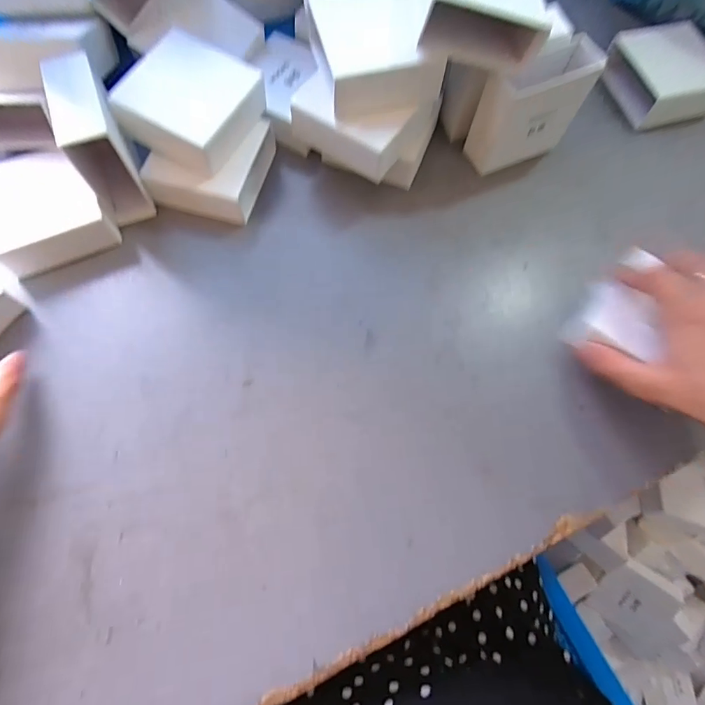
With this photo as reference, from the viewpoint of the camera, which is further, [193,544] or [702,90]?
[702,90]

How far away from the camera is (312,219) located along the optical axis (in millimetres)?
407

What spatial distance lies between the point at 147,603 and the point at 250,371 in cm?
17.4

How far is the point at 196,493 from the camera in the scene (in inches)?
12.49

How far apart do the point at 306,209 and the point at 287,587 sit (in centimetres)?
32.1

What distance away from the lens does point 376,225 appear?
0.404m

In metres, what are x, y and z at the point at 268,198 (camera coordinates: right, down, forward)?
(-0.081, -0.148, 0.415)

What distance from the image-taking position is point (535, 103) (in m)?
0.368

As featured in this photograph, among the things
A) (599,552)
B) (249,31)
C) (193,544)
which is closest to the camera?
(193,544)

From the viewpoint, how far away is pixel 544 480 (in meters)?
0.332

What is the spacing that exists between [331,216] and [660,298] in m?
0.280

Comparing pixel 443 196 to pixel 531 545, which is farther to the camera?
pixel 443 196

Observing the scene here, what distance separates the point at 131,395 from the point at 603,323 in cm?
38.0

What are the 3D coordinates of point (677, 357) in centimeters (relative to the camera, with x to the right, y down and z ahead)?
(22.8, 0.4, 30.1)

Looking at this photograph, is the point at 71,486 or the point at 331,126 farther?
the point at 331,126

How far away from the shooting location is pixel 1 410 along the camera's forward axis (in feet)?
0.995

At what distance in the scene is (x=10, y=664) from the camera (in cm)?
27.9

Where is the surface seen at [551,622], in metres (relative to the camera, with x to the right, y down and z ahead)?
(0.208, 0.283, 0.449)

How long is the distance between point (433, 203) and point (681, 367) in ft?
0.802

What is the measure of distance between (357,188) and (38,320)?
30.6cm

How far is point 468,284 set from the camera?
0.386 m

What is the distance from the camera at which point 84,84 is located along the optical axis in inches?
12.96

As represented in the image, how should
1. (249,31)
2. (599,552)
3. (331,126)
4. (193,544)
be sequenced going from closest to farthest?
(193,544)
(331,126)
(249,31)
(599,552)
